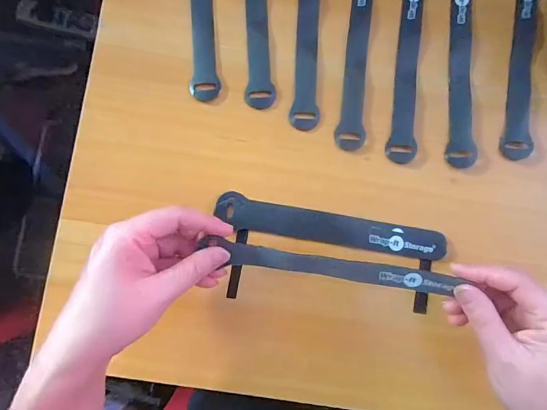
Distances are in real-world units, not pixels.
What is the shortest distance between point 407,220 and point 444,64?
6.01 inches

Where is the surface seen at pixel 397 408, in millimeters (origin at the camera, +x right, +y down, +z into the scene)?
(103, 169, 285)

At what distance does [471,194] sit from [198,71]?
271 millimetres

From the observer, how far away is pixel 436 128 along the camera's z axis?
0.310 m

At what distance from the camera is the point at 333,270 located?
0.257 meters

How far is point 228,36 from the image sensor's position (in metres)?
0.337

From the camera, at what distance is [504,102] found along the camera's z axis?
0.312 metres

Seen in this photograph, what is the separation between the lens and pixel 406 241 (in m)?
0.298

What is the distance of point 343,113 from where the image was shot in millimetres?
317

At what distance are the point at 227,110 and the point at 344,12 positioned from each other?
14.6 cm

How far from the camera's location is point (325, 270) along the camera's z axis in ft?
0.849

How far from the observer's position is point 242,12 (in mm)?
341

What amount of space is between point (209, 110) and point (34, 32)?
0.930 metres

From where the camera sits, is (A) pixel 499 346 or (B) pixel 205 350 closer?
(A) pixel 499 346

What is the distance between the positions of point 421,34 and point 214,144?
21.8cm

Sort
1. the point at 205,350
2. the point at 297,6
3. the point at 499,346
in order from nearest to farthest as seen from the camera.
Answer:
the point at 499,346, the point at 205,350, the point at 297,6

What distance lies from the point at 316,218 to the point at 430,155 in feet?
0.389

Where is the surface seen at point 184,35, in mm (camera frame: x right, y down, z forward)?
(-81, -158, 341)

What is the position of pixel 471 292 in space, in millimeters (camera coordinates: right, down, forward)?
(135, 60, 229)

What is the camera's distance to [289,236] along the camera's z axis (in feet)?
1.030

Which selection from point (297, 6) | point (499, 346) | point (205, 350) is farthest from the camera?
point (297, 6)
